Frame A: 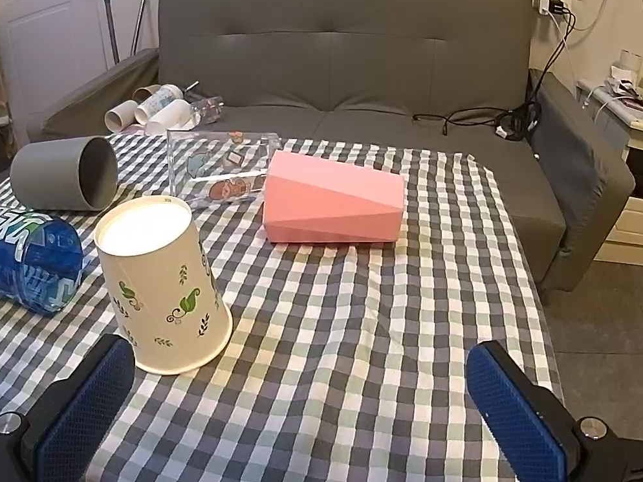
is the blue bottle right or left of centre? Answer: left
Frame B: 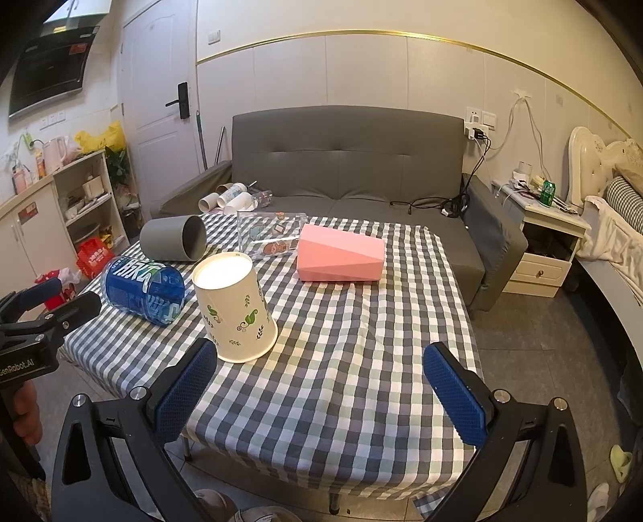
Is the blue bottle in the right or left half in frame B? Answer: left
